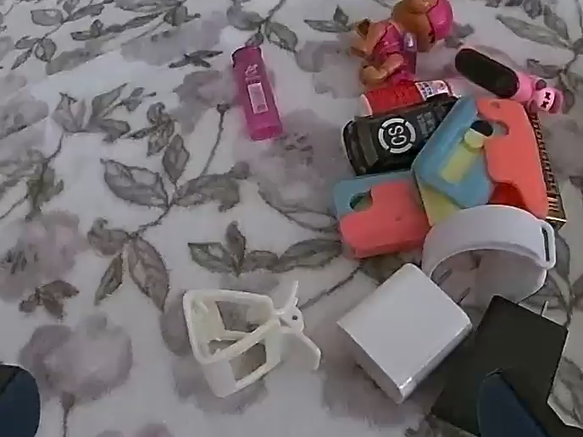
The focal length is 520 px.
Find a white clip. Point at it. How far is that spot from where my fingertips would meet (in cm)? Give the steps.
Where the fingertips would meet: pixel (254, 357), depth ≈ 13.1 cm
White clip: pixel (222, 349), depth ≈ 23.7 cm
Ahead = object depth - fingertip depth = 23.7 - 13.1 = 10.6 cm
Right of the fingertips ≈ -1.5 cm
Down from the fingertips ≈ 2.4 cm
Straight-line distance = √(ahead² + right² + down²) = √(10.6² + (-1.5)² + 2.4²) = 11.0 cm
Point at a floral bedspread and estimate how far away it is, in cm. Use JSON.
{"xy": [19, 169], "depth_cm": 32.8}
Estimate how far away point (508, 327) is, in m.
0.191
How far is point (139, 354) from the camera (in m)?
0.241
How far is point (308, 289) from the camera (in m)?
0.247
